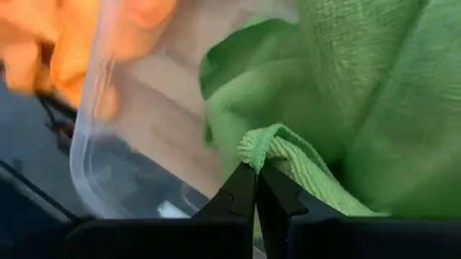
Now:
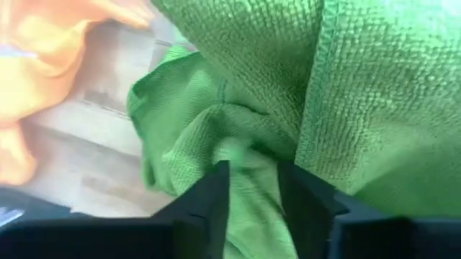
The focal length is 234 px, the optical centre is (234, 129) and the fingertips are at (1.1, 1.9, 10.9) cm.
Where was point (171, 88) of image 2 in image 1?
[240, 56]
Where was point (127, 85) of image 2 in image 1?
[203, 48]
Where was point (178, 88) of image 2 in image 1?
[247, 56]
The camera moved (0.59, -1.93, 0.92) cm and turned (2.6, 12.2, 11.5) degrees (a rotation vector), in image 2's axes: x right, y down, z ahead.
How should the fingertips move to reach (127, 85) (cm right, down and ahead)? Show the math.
In image 1: (203, 48)
Lens distortion: small
Corrected for the turn = (203, 48) rotated by (-2.6, -12.2, -11.5) degrees = (136, 68)
Parallax in y = 68 - 85 = -17 px
Pixels from centre = 68 - 129 = -61 px
Depth = (focal length * move down - pixels from centre * move ahead) / parallax = (234 * (-1.93) - (-61) * 0.92) / (-17) = (-451.62 - (-56.12)) / (-17) = -395.5 / (-17) = 23.3 cm
Right of the camera = (x - centre x) * depth / focal length = (127 - 234) * 23.3 / 234 = -10.7 cm
Down from the camera = (y - centre y) * depth / focal length = (85 - 129) * 23.3 / 234 = -4.4 cm
From the fingertips = (right, down, depth) - fingertips = (-10.7, -4.4, 23.3) - (1.1, 1.9, 10.9) = (-11.8, -6.3, 12.4) cm
Is that point where the fingertips would close? no
